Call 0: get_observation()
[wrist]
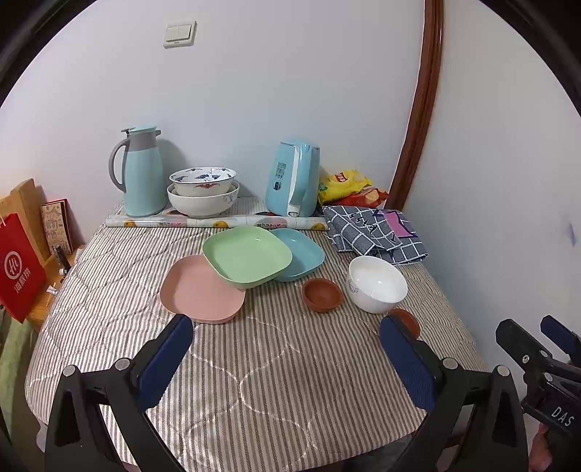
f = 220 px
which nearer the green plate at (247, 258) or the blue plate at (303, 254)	the green plate
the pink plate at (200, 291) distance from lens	0.36 metres
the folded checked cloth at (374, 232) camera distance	0.55 metres
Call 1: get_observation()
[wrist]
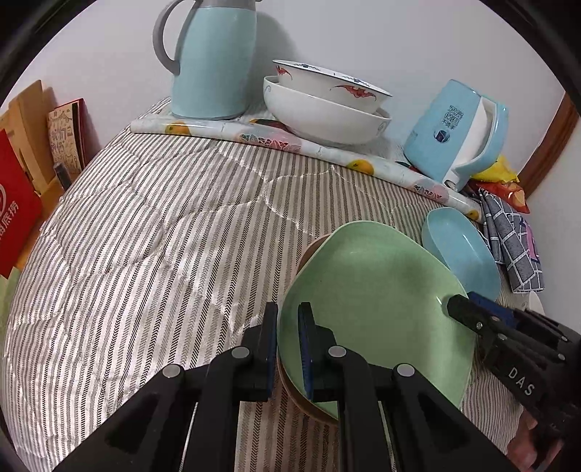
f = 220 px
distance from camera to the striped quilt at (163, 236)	0.17 metres
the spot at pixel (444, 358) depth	0.13 metres
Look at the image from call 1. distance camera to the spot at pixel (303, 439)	0.11 metres
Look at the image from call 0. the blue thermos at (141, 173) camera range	0.45 metres
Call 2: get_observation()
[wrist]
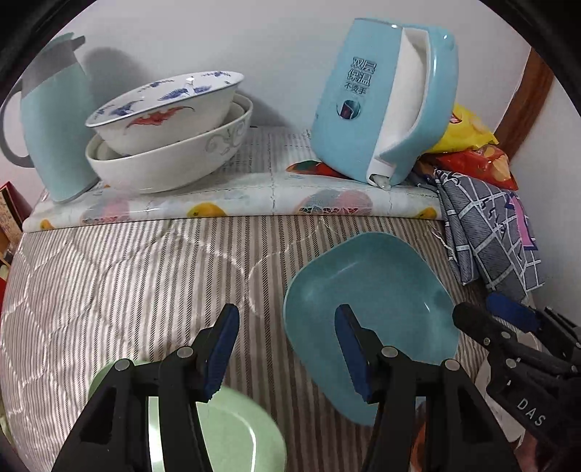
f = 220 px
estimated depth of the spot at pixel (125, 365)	0.06 metres
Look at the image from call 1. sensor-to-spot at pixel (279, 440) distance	0.11 metres
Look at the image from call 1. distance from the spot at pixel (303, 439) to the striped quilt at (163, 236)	0.19 metres
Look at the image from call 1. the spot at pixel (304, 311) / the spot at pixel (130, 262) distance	0.14 metres
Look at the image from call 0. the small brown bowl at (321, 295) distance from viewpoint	0.40 metres
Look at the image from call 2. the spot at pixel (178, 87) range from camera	0.22 metres
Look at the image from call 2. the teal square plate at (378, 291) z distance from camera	0.18 metres
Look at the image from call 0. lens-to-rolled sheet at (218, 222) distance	0.52 metres
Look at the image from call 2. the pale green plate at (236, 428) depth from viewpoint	0.10 metres
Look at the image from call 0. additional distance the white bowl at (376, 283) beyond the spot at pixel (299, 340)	0.10 metres
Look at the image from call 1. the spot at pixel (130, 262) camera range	0.15 metres
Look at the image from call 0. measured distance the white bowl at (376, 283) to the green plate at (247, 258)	0.26 metres
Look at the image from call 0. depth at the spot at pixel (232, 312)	0.34 metres
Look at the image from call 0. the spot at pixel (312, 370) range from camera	0.29 metres
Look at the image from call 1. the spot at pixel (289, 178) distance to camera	0.24 metres
